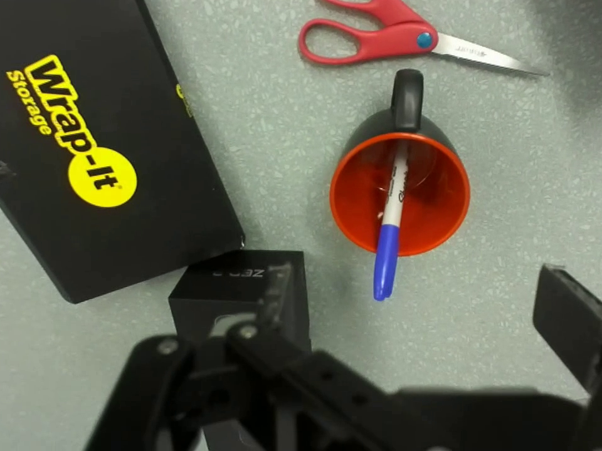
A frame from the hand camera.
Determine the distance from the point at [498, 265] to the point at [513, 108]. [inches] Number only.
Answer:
5.5
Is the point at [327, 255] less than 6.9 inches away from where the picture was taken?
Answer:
no
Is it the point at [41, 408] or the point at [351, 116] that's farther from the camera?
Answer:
point at [41, 408]
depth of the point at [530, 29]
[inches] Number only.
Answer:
12.0
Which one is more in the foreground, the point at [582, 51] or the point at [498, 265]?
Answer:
point at [582, 51]
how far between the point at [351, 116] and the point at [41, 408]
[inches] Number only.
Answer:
22.3
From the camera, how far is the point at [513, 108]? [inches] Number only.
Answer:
13.1
